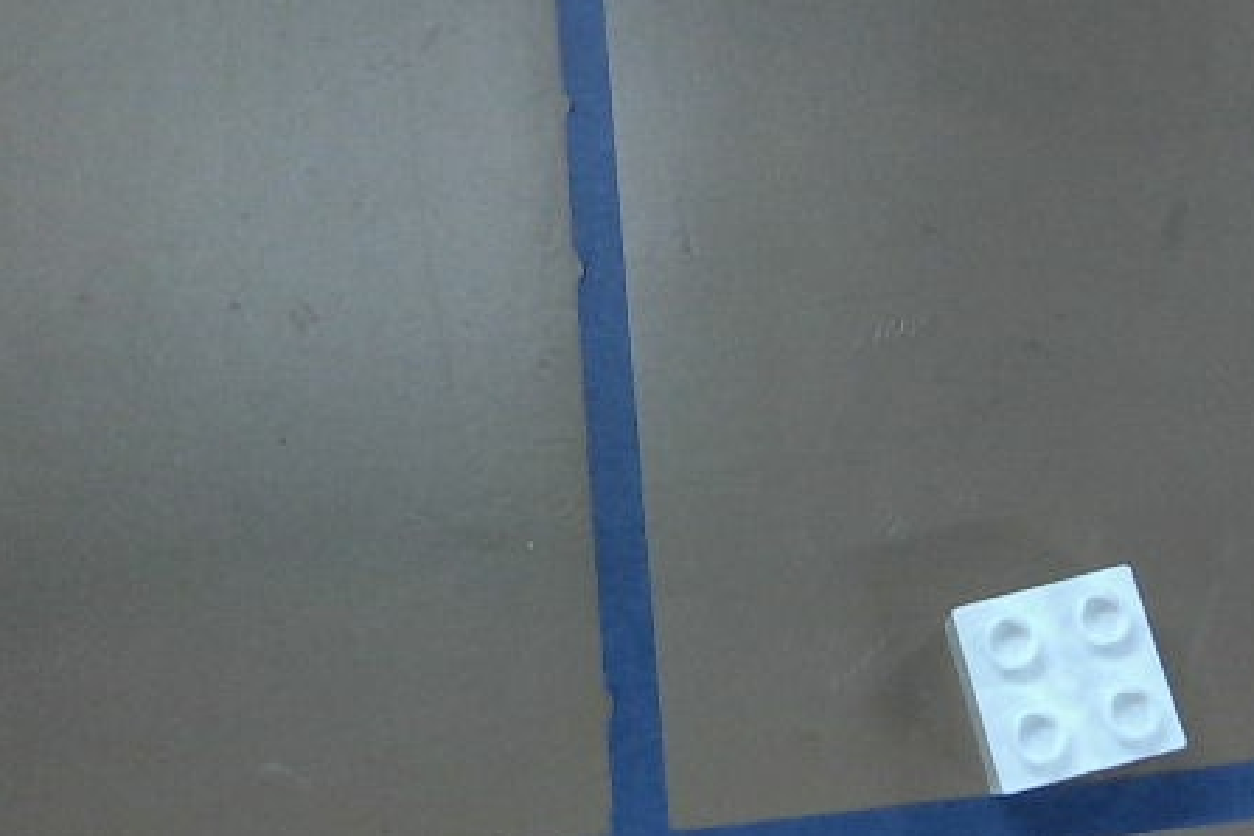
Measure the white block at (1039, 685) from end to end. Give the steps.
Real span ~ 3.2 cm
Edge pixels: (969, 704), (1157, 655)
Span in pixels = sqrt((1157 - 969)**2 + (704 - 655)**2) = 194 px
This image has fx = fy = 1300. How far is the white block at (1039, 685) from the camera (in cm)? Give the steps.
Distance = focal length * real span / span in pixels = 1300 * 3.2 / 194 = 21.4 cm
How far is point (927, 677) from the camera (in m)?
0.238
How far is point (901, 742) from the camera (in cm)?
23.5
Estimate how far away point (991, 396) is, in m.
0.251
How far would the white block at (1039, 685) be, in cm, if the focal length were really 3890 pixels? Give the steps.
Distance = focal length * real span / span in pixels = 3890 * 3.2 / 194 = 64.2 cm
